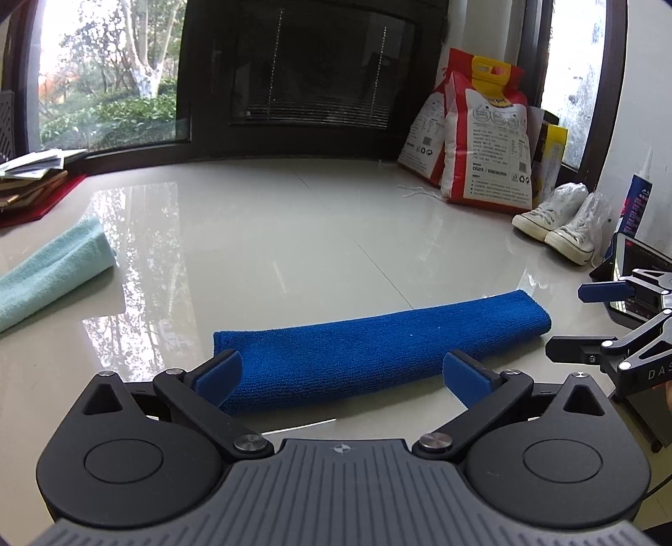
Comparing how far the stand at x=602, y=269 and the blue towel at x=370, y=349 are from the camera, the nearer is the blue towel.
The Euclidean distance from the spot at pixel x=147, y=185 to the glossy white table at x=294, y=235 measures 0.408 meters.
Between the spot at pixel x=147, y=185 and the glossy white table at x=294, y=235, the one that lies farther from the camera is the spot at pixel x=147, y=185.
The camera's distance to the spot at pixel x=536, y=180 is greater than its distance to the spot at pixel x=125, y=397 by 0.582 meters.
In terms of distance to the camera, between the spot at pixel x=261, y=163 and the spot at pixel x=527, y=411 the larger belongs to the spot at pixel x=261, y=163.
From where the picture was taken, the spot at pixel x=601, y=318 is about 0.350 meters away.
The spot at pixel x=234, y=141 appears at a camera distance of 0.767 meters.
